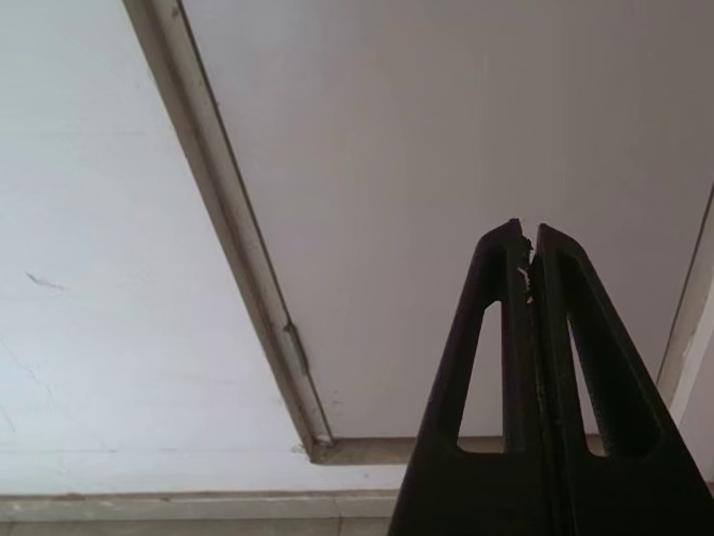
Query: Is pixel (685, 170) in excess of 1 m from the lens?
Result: nope
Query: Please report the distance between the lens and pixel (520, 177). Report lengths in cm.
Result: about 69.1 cm
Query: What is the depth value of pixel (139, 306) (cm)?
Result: about 86.3 cm
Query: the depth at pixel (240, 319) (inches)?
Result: about 33.9 in
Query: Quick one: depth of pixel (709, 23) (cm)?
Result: about 54.9 cm
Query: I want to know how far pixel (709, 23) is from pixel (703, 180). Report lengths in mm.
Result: about 178 mm
